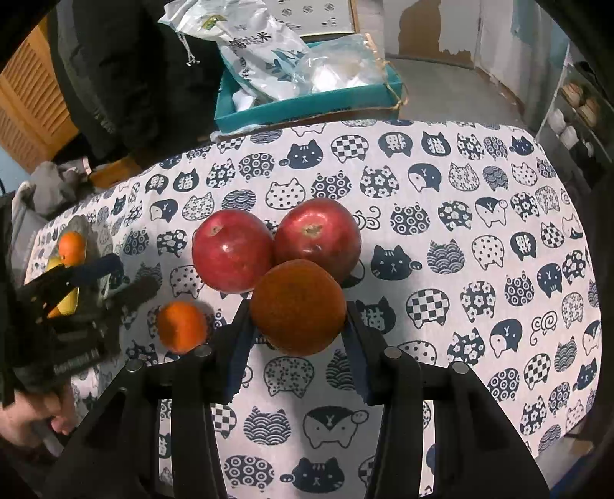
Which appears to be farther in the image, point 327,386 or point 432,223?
point 432,223

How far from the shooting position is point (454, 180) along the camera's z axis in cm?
21.1

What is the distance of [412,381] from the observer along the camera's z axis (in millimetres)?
57

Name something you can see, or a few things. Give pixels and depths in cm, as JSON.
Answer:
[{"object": "white bag", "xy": [261, 54], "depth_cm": 33.2}, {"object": "tabletop", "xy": [441, 162], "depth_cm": 21.6}, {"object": "teal box", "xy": [307, 103], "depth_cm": 34.9}]

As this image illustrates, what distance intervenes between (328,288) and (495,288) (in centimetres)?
18.5

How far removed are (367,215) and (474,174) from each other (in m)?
0.146

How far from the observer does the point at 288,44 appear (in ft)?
1.258

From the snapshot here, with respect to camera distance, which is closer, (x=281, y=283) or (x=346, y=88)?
(x=281, y=283)

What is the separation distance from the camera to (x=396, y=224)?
21.2 centimetres

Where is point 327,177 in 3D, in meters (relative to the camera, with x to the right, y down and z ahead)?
(0.032, -0.074, 0.241)

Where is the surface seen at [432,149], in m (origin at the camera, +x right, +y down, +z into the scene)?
(0.153, -0.112, 0.218)

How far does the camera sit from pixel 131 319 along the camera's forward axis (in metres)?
0.200

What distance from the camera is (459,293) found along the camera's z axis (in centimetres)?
17.2

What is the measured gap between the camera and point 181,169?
0.278 meters

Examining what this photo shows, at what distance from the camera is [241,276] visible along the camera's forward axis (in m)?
0.171

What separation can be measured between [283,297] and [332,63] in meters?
0.436

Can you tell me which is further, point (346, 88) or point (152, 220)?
point (346, 88)

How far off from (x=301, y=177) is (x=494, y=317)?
0.241 m
